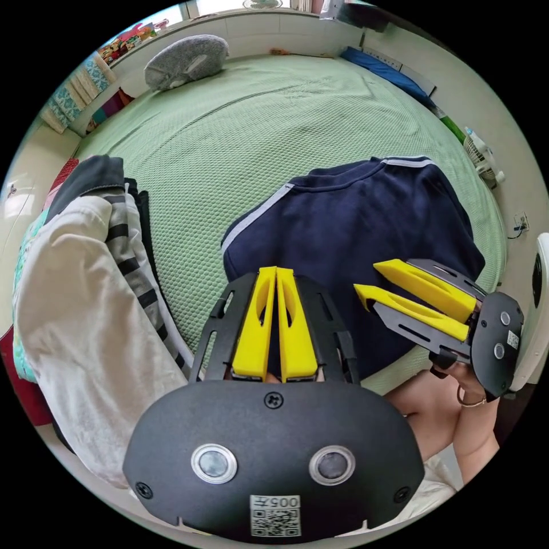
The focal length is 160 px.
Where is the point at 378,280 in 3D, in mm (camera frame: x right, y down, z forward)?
(146, 3, 204)

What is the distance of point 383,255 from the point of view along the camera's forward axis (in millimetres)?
209

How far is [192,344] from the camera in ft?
0.738

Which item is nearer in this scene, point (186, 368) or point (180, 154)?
point (186, 368)

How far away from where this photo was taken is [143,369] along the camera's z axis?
11.0 centimetres

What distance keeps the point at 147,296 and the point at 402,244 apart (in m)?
0.350

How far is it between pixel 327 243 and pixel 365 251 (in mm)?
59

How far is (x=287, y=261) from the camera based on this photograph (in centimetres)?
20.7

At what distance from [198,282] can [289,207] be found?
0.172 meters

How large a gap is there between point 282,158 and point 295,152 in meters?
0.030

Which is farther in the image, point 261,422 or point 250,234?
point 250,234

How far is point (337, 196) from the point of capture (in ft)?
0.722

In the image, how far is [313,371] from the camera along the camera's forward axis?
2.45 inches

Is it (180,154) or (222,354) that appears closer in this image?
(222,354)

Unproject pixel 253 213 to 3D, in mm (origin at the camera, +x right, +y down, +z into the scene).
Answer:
(-32, -92, 217)

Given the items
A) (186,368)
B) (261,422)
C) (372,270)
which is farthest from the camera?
(372,270)

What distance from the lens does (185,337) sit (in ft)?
0.730

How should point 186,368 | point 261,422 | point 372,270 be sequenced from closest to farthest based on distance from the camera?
point 261,422 < point 186,368 < point 372,270

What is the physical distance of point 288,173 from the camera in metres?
0.241

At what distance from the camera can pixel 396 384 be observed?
8.74 inches

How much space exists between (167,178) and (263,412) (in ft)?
1.224

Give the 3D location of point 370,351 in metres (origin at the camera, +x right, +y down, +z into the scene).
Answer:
(0.140, 0.109, 0.202)

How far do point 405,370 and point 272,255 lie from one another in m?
0.320
